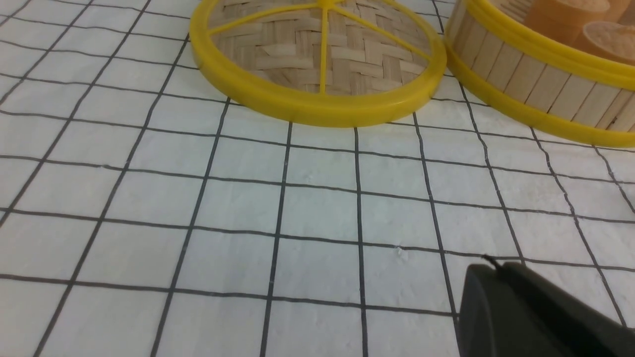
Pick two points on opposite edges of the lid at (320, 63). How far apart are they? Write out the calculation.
Physical size ≈ 20.5 cm
Edges: (196, 63), (445, 63)
Size in pixels = 445 - 196 = 249 px
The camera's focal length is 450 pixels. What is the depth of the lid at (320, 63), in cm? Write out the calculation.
Depth = focal length * physical size / size in pixels = 450 * 20.5 / 249 = 37.0 cm
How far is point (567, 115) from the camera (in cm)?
34.5
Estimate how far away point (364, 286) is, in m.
0.24
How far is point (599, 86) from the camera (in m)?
0.32
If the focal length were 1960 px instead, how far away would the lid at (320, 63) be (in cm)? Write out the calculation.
Depth = focal length * physical size / size in pixels = 1960 * 20.5 / 249 = 161.4 cm
